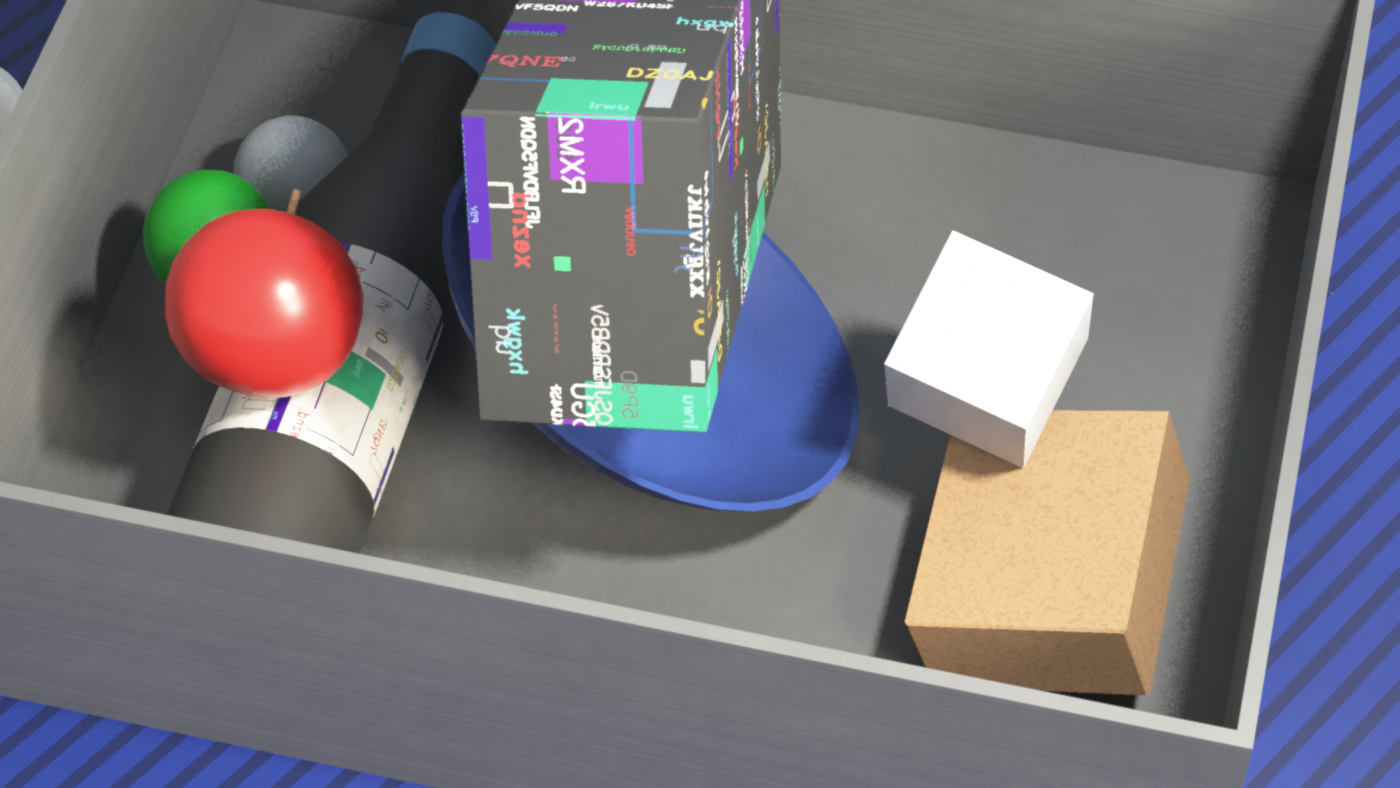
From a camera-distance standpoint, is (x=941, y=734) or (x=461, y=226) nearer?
(x=941, y=734)

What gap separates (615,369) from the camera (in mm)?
874

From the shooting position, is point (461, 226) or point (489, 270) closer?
point (489, 270)

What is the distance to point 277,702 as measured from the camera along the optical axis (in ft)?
3.075

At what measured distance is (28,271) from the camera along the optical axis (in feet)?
3.234

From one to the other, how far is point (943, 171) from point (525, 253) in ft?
0.887

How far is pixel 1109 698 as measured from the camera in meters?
0.968

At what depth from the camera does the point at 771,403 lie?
1.032 m

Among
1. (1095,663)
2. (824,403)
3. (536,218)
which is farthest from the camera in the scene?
(824,403)

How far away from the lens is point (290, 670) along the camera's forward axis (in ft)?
3.014

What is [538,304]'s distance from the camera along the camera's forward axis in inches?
34.15

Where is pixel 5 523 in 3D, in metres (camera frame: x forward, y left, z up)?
(0.889, 0.197, -0.037)

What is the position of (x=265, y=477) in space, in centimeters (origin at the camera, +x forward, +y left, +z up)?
(94.9, 13.2, -2.5)

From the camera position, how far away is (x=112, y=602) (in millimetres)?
912

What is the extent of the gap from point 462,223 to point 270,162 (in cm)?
9.6

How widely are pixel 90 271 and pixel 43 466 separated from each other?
6.7 centimetres

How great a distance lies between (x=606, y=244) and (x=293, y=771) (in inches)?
8.41

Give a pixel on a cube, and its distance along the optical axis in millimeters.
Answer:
(988, 348), 932 millimeters
